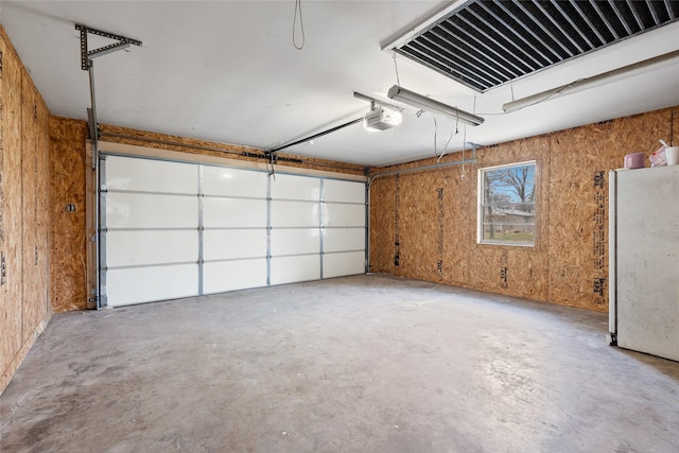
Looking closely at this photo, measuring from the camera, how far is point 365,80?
296 cm

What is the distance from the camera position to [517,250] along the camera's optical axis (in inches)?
202

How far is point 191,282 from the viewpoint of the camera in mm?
5195

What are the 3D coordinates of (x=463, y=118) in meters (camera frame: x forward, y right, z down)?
(3.25, 1.33, -1.17)

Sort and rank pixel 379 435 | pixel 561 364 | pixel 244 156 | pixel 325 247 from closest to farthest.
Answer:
pixel 379 435
pixel 561 364
pixel 244 156
pixel 325 247

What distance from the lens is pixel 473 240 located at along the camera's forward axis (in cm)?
571

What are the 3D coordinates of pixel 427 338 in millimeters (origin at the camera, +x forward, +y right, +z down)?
(3270, 947, 1217)

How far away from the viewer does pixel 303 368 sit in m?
2.59

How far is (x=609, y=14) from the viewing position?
6.31 feet

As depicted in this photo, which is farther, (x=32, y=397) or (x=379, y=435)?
(x=32, y=397)

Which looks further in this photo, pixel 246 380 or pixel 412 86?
pixel 412 86

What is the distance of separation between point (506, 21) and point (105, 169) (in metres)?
5.26

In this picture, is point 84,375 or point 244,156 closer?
point 84,375

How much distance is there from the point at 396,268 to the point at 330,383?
17.0 ft

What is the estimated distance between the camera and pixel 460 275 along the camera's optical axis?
596 centimetres

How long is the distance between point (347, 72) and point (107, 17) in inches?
72.6

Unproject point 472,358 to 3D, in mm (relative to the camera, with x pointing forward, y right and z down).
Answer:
(2803, 1235, 1220)

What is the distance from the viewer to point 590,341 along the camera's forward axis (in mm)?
3182

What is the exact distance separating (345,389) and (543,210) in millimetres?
4348

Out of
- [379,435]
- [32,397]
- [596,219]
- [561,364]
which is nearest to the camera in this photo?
[379,435]

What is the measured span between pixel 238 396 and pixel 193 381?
1.55 feet

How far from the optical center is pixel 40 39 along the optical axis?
238 cm

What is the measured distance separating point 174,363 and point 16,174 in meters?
2.16
